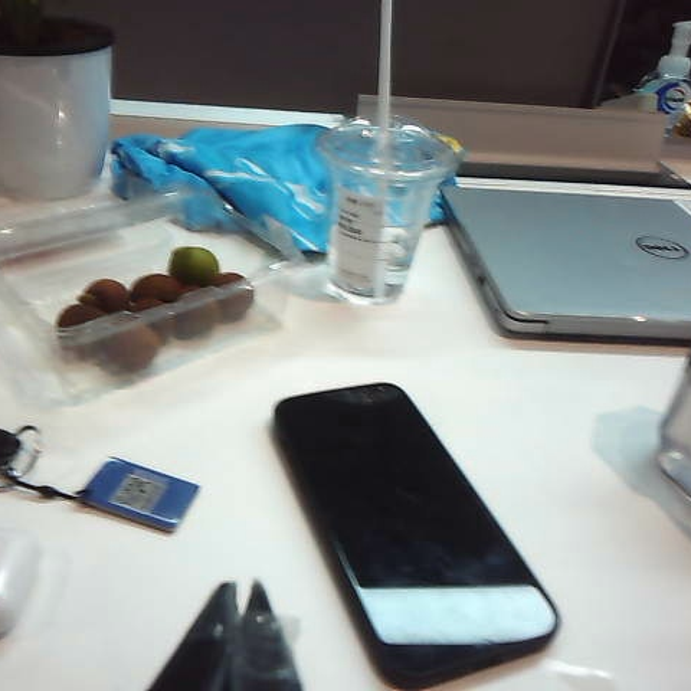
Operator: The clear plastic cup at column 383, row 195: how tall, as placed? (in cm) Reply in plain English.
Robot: The clear plastic cup at column 383, row 195 stands 11.2 cm high.
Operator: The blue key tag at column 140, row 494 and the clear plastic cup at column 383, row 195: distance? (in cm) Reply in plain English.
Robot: The direct distance between the blue key tag at column 140, row 494 and the clear plastic cup at column 383, row 195 works out to 23.5 cm.
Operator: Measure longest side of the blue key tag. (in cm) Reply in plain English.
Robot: Based on the photo, the length of the blue key tag is estimated at 4.9 cm.
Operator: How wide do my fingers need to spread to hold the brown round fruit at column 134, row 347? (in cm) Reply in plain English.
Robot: The breadth of the brown round fruit at column 134, row 347 is about 3.4 cm.
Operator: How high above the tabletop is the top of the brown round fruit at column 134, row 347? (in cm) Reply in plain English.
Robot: The top of the brown round fruit at column 134, row 347 is 4.2 cm above the tabletop.
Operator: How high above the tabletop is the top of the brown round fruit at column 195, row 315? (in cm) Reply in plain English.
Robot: Measured up from the tabletop, the highest point of the brown round fruit at column 195, row 315 is at 5.3 cm.
